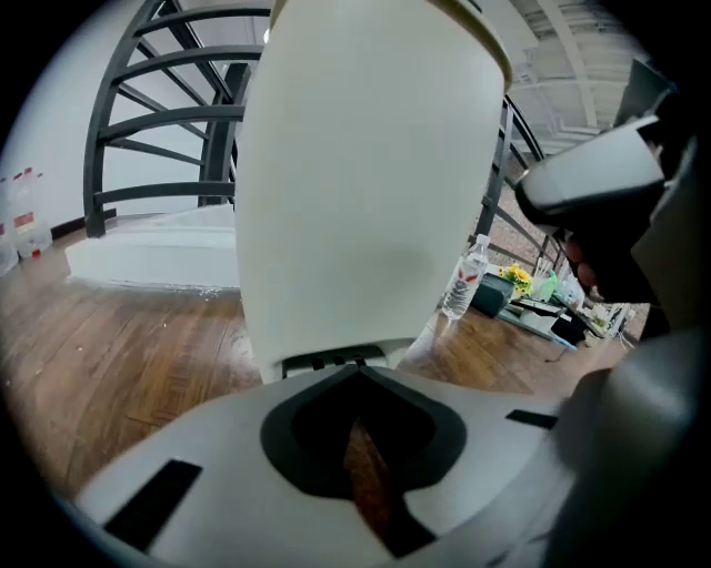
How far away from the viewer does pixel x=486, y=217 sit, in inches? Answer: I'd say 27.0 inches.
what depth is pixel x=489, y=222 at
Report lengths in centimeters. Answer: The camera is 69.4 centimeters from pixel x=489, y=222.
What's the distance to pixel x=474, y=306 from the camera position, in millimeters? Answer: It's 610 millimeters away.
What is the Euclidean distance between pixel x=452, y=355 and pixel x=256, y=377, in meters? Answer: About 0.390 meters apart.
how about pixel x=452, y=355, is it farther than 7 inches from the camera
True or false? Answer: true
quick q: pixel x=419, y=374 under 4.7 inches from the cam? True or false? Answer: false
